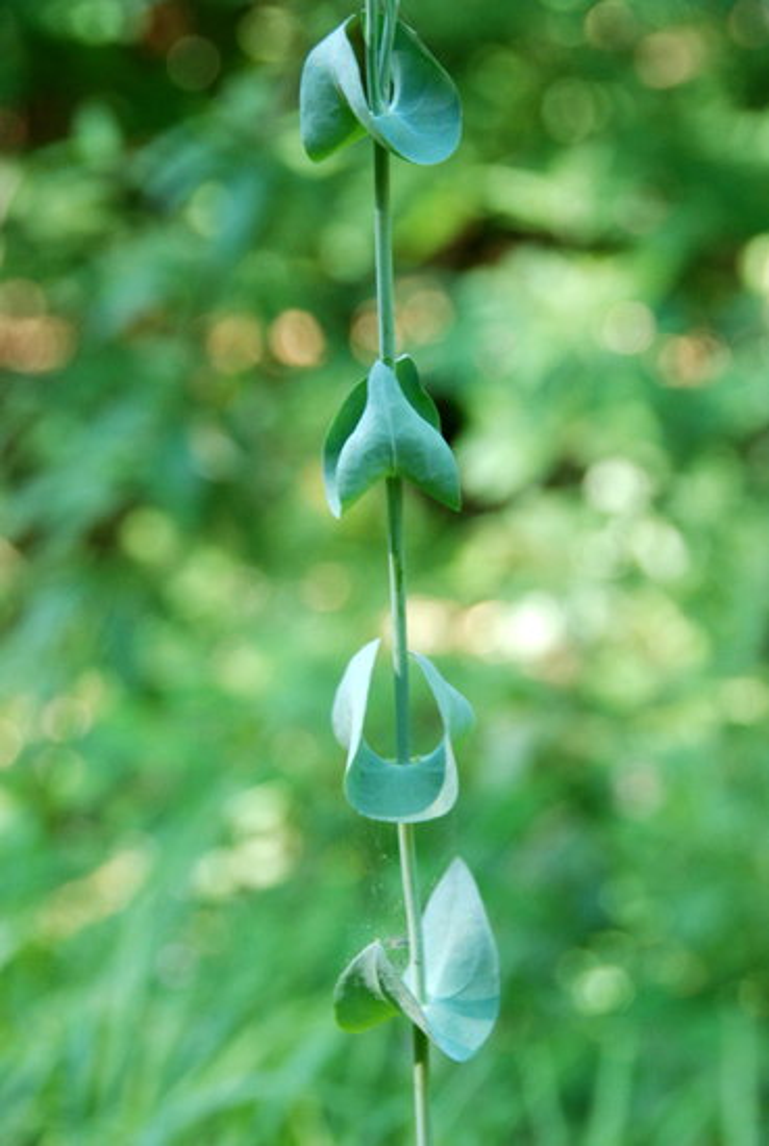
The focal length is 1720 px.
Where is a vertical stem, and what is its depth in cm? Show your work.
Pixel: (384, 255)
Edge pixels: (378, 144), (388, 365)
Size in pixels = sqrt((388 - 378)^2 + (365 - 144)^2) = 221 px
Actual size ≈ 3.3 cm
Distance = focal length * actual size / size in pixels = 1720 * 3.3 / 221 = 25.7 cm
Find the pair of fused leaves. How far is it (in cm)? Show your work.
Pixel: (444, 974)
Edge pixels: (361, 1030), (486, 917)
Size in pixels = sqrt((486 - 361)^2 + (1030 - 917)^2) = 169 px
Actual size ≈ 2.9 cm
Distance = focal length * actual size / size in pixels = 1720 * 2.9 / 169 = 29.5 cm
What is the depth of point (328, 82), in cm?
28.1
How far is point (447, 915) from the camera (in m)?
0.306
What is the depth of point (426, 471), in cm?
27.4
